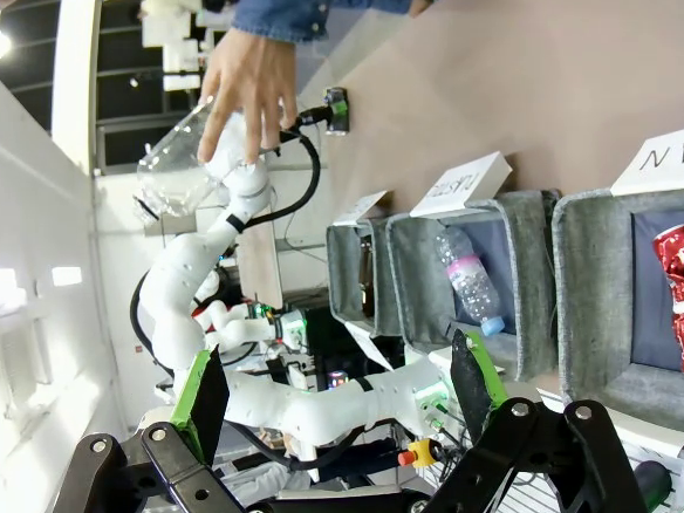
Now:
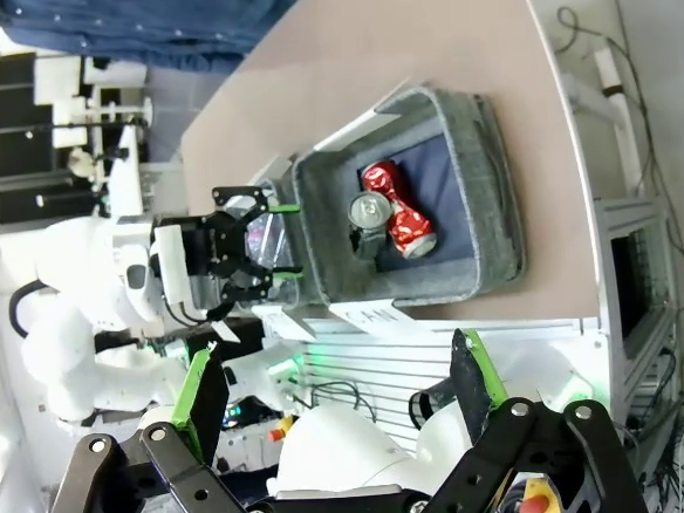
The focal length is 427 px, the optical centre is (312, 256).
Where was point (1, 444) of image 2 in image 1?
[91, 392]
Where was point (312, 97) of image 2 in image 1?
[533, 56]
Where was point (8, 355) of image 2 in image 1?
[108, 295]
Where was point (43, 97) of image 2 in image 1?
[152, 40]
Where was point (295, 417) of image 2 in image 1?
[434, 442]
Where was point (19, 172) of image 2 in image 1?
[127, 114]
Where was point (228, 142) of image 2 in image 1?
[382, 100]
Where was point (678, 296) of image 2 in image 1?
out of view
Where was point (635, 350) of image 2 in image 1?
out of view
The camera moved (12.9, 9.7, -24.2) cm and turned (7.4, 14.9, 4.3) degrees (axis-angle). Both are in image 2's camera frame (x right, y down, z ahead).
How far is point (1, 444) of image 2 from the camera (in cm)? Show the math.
Same point in image 1: (91, 392)
Lens distortion: too large to triangulate
Depth by eye ≈ 292.5 cm
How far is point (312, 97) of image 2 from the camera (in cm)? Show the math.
Same point in image 1: (533, 56)
Lens distortion: too large to triangulate
Depth by eye ≈ 75.1 cm
